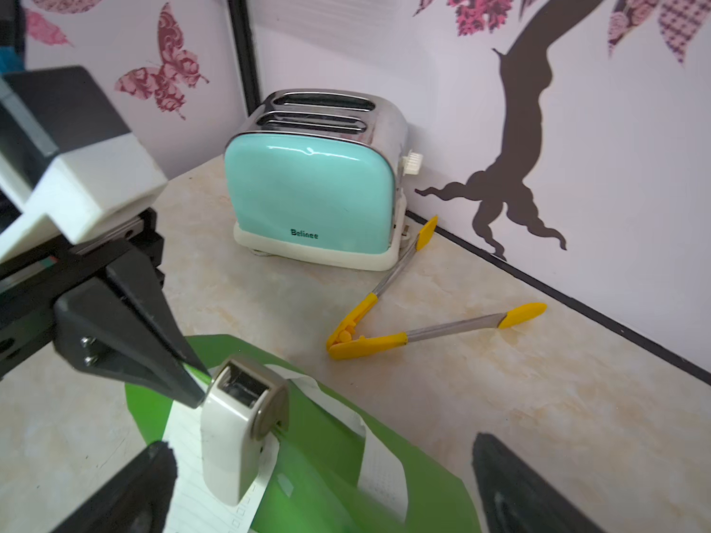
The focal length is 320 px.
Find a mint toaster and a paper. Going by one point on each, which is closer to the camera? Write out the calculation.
Mint toaster: at (316, 161), depth ≈ 40.8 cm
Paper: at (208, 526), depth ≈ 19.5 cm
Depths: 19.5 < 40.8
Answer: paper
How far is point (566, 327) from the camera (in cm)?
46.1
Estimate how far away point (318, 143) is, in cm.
40.1
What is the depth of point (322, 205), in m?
0.448
